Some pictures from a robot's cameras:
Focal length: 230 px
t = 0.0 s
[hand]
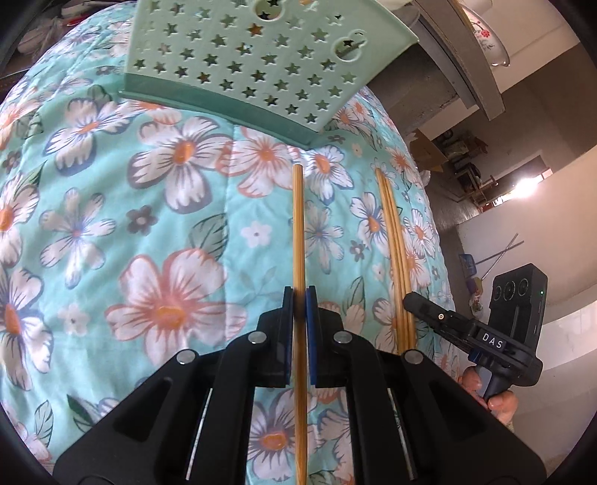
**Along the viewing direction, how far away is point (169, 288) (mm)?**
101 mm

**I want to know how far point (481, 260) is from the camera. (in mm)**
1876 mm

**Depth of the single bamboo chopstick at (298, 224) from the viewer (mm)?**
144 mm

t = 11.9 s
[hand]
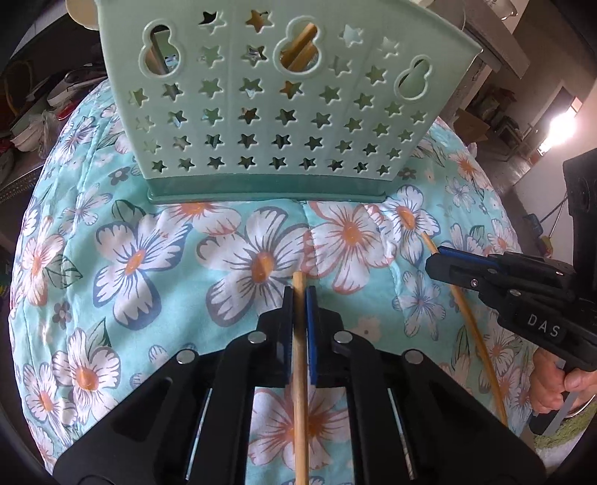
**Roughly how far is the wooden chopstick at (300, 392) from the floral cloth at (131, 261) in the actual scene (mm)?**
119 mm

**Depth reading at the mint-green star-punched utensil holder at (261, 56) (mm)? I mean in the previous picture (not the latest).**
118 mm

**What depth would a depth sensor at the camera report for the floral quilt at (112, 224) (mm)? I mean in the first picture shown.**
92 mm

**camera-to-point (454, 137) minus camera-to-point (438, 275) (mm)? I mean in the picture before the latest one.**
3314 mm

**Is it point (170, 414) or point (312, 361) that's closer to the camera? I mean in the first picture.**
point (170, 414)

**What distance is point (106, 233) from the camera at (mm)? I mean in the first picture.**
88 mm

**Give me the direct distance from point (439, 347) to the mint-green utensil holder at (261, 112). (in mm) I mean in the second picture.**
182 mm

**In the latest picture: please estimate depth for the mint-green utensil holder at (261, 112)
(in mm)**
99 mm

